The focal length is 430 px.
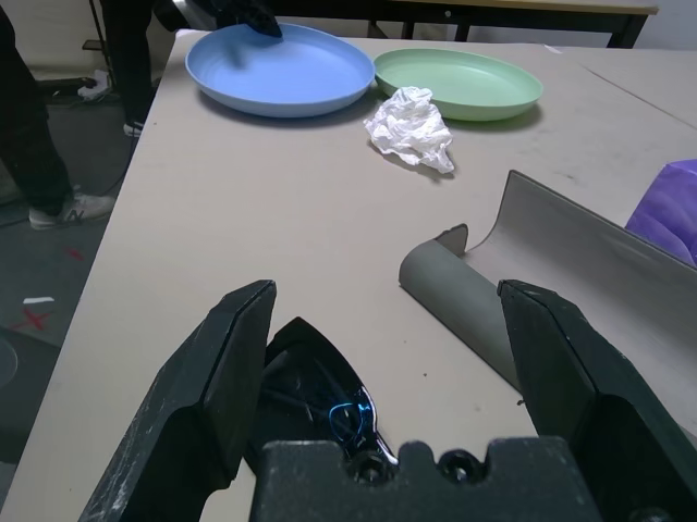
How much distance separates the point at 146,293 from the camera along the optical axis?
8.80 inches

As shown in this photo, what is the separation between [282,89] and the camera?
446mm

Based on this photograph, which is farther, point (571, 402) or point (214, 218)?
point (214, 218)

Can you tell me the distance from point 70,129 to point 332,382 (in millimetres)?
2127

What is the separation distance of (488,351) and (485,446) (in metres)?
0.043

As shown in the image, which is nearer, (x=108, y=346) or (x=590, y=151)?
(x=108, y=346)

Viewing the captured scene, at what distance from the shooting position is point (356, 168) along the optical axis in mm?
341

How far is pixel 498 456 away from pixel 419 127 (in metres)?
0.323

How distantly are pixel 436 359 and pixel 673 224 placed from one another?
0.167 metres

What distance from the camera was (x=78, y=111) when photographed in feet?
6.465

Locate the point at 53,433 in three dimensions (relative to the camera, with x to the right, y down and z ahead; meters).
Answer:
(-0.112, 0.066, 0.165)

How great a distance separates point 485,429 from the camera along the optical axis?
185 mm

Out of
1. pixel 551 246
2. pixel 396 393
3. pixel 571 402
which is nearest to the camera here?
pixel 571 402

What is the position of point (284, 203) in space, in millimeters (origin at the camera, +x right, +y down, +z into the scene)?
(-40, -42, 296)

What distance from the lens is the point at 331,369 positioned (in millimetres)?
181

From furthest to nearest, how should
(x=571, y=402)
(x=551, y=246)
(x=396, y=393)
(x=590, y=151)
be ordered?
1. (x=590, y=151)
2. (x=551, y=246)
3. (x=396, y=393)
4. (x=571, y=402)

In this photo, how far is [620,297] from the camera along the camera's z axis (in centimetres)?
22.8

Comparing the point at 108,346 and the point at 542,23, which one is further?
the point at 542,23

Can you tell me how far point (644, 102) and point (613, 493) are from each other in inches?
25.26

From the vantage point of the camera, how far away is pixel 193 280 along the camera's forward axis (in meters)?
0.234

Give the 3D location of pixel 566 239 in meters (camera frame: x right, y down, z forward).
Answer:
(0.128, -0.014, 0.241)

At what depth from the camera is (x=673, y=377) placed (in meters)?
0.214

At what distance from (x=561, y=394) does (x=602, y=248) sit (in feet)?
0.561
